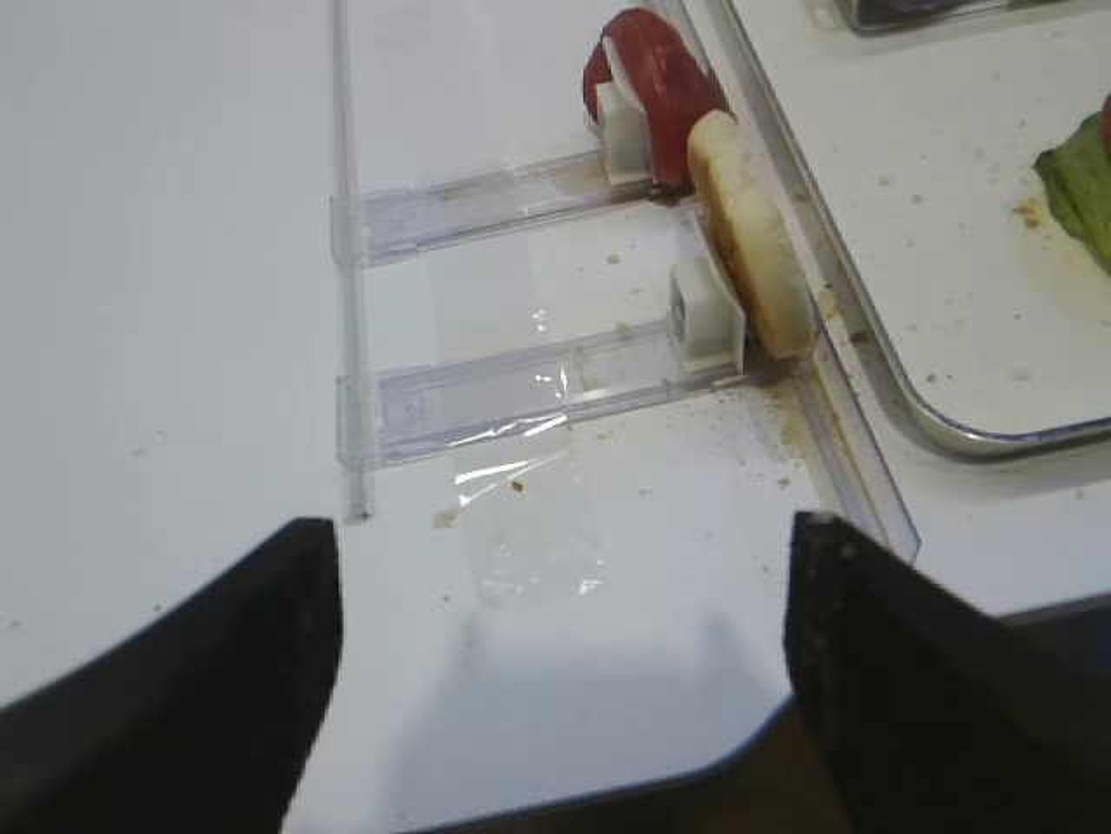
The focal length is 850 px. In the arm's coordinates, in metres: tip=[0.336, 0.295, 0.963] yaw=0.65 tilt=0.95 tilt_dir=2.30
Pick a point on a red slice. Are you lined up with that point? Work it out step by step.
Red slice: pixel (677, 94)
Where the gripper would land if lowered vertically: (616, 760)
Gap right in the image ≈ 0.037 m
Gap up in the image ≈ 0.228 m
Image right, in the arm's axes = (cos(yaw), sin(yaw)) = (cos(0.65), sin(0.65)) = (0.796, 0.605)
Image up, in the arm's axes = (-sin(yaw), cos(yaw)) = (-0.605, 0.796)
Move = gap right · image right + gap up · image up = 0.037 · (0.796, 0.605) + 0.228 · (-0.605, 0.796) = (-0.108, 0.204) m
Target = tip + move = (0.336, 0.295) + (-0.108, 0.204) = (0.228, 0.499) m
Length of the move = √((-0.108)² + 0.204²) = 0.231 m
Lined up (within 0.02 m)? 0.231 ≥ 0.02, so no
